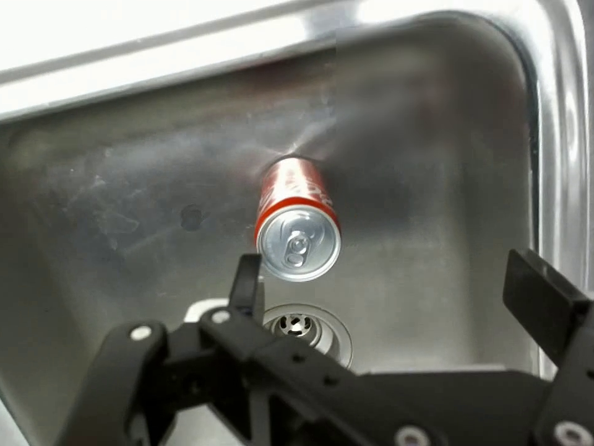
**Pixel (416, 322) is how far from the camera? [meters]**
about 0.437 m

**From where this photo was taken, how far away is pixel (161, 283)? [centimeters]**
about 40.6 cm

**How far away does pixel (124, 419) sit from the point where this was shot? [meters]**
about 0.083 m

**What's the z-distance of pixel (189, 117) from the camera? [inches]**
about 13.6 in

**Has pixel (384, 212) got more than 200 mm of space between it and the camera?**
yes

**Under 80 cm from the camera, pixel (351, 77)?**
yes

